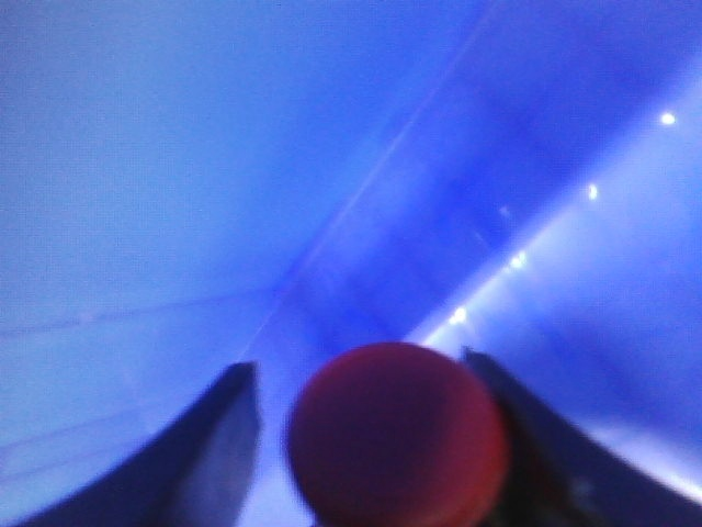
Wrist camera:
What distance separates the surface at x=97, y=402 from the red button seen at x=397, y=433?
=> ~12.4 centimeters
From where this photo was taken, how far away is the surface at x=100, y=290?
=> ~13.2 centimeters
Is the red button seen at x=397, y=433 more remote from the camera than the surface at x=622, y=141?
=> No
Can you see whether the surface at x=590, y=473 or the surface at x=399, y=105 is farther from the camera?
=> The surface at x=399, y=105
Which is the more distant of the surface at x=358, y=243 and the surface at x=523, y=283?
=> The surface at x=358, y=243
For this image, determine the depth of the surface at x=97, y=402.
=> ~17.6 centimeters
